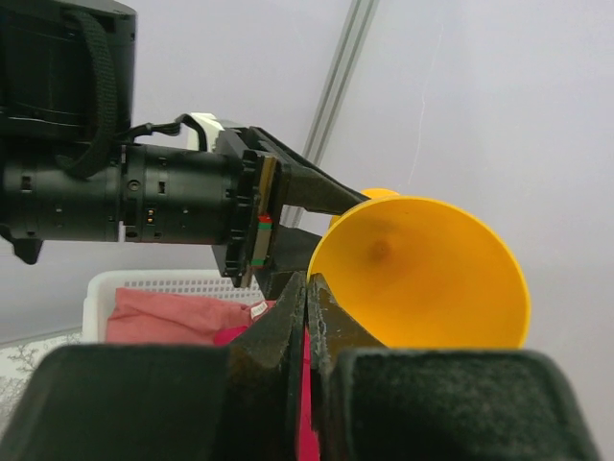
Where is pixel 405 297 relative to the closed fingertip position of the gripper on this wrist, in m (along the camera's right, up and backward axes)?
(0.047, -0.012, -0.035)

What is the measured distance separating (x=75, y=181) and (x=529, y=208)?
493 millimetres

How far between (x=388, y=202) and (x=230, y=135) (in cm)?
13.0

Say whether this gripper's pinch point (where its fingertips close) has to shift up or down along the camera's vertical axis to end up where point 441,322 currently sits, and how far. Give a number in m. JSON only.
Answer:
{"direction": "down", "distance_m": 0.021}

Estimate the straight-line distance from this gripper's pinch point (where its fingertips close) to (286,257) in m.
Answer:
0.08

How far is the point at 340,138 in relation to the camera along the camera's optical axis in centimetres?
70.0

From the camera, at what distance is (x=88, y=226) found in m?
0.19

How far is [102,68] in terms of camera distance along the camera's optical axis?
15.5 cm

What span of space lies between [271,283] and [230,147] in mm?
82

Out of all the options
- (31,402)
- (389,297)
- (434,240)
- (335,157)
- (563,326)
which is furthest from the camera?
(335,157)

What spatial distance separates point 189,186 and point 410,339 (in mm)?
136

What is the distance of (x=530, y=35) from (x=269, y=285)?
0.47m

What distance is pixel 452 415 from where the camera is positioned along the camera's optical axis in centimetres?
3.1

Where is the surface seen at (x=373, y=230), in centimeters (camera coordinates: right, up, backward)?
(3.0, 0.2, -18.1)

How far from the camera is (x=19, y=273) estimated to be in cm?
54.3

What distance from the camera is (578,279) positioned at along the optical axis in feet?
1.45

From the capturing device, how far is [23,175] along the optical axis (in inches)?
6.75

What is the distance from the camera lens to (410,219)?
0.535 feet

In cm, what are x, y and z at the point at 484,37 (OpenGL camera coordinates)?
(23.4, 26.4, -49.8)

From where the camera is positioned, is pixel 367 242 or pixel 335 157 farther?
pixel 335 157

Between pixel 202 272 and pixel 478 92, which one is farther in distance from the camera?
pixel 202 272

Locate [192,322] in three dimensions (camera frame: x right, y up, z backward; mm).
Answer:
(-187, -138, -593)

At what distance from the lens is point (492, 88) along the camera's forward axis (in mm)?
496

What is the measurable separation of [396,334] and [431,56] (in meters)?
0.51

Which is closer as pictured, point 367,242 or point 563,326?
point 367,242

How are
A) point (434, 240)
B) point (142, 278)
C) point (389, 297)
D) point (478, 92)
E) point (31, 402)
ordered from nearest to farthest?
point (31, 402)
point (434, 240)
point (389, 297)
point (478, 92)
point (142, 278)

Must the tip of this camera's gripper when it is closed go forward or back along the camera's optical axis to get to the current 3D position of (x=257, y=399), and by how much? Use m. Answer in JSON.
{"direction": "back", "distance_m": 0.109}
